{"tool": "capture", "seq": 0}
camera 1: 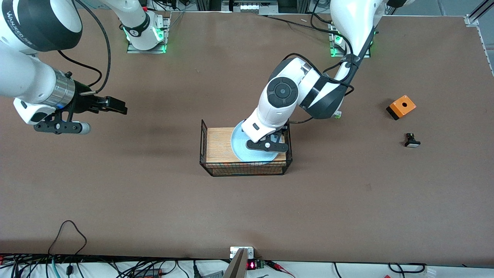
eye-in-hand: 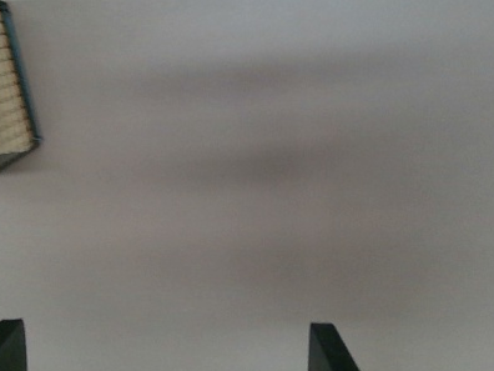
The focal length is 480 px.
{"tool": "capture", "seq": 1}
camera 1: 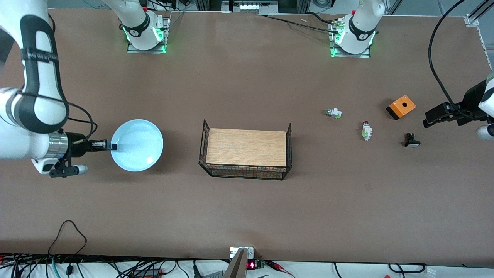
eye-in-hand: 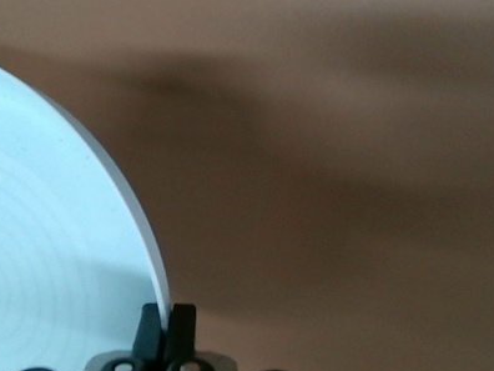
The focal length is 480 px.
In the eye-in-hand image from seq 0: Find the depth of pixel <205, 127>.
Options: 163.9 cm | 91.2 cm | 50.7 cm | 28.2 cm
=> 50.7 cm
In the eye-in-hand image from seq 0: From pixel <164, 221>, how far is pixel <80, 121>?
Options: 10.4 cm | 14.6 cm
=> 14.6 cm
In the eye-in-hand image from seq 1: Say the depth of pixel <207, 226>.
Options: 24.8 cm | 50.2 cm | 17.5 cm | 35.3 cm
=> 35.3 cm
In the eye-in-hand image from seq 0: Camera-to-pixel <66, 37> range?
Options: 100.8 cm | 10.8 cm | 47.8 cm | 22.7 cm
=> 47.8 cm
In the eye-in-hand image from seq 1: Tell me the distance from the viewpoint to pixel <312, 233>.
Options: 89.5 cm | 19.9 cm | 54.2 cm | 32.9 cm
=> 32.9 cm
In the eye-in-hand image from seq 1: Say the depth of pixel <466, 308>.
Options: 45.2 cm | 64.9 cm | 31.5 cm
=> 31.5 cm
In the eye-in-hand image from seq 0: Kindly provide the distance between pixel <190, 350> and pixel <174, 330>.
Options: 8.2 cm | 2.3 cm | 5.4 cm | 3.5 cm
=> 3.5 cm
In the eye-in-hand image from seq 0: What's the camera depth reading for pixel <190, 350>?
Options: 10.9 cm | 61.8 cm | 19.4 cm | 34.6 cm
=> 61.8 cm
